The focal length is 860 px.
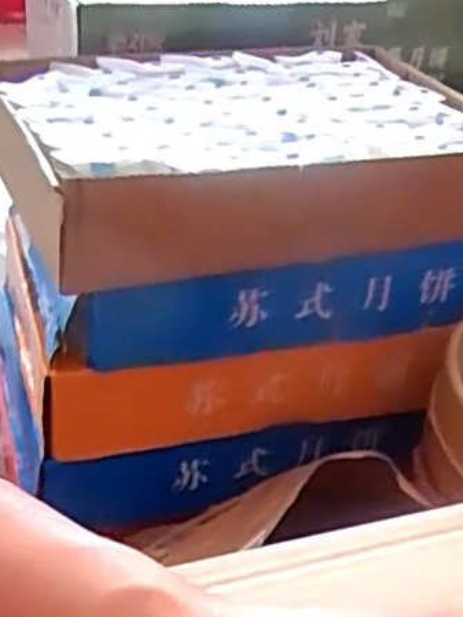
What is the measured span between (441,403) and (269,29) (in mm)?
558

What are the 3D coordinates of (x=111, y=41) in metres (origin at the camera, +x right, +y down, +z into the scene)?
(-0.128, -0.286, 0.915)

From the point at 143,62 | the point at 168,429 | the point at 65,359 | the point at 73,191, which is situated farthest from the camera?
the point at 143,62

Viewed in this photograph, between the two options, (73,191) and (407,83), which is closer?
(73,191)

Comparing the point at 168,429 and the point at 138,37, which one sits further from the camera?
the point at 138,37

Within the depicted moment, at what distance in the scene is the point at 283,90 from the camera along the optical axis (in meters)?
0.85

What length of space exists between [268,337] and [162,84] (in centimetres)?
28.1

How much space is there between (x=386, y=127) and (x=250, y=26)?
1.013 ft

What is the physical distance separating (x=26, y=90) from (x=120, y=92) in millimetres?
85

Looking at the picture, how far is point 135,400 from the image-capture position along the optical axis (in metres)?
0.75

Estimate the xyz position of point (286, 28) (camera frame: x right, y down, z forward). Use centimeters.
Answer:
(6.7, -34.2, 103.0)

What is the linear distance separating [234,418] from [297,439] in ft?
0.27

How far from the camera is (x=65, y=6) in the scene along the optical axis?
92.6 cm

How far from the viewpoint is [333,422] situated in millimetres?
827

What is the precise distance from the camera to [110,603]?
0.824ft

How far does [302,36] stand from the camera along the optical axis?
1046 mm

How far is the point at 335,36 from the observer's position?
1022 mm

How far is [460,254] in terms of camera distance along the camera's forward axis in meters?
0.79

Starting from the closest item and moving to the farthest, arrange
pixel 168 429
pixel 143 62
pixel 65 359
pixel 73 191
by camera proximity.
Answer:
pixel 73 191
pixel 65 359
pixel 168 429
pixel 143 62

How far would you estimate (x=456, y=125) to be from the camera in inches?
32.01

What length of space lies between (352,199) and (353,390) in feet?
0.64

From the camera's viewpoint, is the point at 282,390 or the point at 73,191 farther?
the point at 282,390

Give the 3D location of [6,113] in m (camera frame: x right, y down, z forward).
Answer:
(-0.190, -0.165, 0.728)
